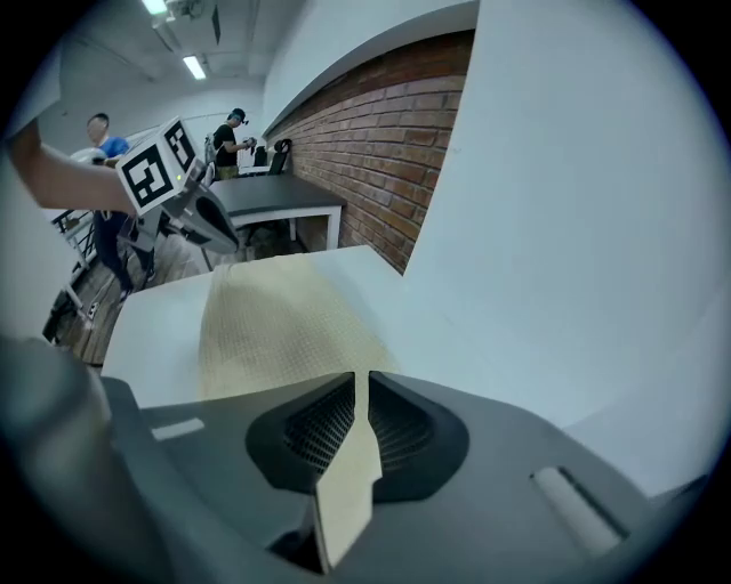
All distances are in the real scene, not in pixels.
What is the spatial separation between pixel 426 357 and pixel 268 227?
2.449 m

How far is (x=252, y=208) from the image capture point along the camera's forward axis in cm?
64.6

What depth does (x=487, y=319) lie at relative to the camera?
0.231 m

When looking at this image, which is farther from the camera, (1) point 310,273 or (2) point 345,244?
(2) point 345,244

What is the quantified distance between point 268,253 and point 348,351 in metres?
1.868

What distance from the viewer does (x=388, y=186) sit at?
591mm

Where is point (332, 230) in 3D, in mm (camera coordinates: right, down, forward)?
(-173, -332, 964)

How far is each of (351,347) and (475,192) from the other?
0.285m

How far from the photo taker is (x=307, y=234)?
1566 millimetres

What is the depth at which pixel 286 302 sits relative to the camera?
0.269 m

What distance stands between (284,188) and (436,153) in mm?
947

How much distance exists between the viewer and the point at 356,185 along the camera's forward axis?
75.0cm

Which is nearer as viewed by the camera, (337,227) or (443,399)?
(443,399)

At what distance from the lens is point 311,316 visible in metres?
0.258

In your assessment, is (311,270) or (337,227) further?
(337,227)

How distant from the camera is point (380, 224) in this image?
689 mm

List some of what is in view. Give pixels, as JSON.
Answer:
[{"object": "red brick wall", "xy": [376, 107]}]

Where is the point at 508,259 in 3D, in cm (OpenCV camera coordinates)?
(19.5, -3.8, 18.8)
